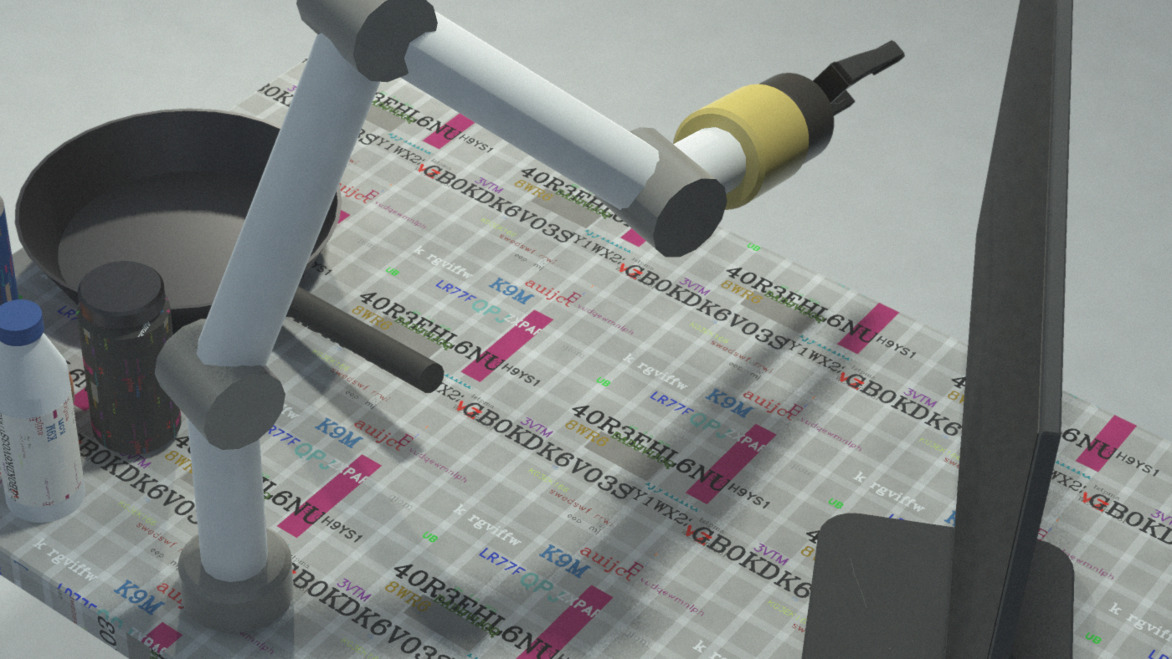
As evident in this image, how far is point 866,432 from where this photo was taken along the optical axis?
168.6 centimetres

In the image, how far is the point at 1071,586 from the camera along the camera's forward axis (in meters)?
1.569

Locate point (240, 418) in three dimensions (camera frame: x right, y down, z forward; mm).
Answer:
(-203, 52, 1410)

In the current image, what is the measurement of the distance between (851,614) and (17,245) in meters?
1.558

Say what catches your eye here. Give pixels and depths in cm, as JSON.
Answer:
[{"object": "jar", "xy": [125, 356], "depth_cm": 157.5}]

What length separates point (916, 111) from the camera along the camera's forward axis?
10.158 ft

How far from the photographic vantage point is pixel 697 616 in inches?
61.02

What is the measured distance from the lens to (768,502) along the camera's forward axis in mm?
1631

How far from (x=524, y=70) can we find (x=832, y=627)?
0.426 metres

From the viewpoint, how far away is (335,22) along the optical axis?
1.307 metres

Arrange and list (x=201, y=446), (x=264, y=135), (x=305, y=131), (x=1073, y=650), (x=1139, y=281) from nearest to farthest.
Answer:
(x=305, y=131) → (x=201, y=446) → (x=1073, y=650) → (x=264, y=135) → (x=1139, y=281)

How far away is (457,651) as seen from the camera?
4.988 feet

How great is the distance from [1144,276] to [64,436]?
5.427 feet

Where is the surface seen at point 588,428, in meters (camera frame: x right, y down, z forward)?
(0.002, 0.069, 1.679)

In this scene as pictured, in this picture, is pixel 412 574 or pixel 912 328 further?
pixel 912 328

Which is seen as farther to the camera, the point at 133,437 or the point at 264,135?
the point at 264,135

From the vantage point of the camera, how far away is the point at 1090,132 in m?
3.076

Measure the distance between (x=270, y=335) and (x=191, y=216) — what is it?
1.502 feet
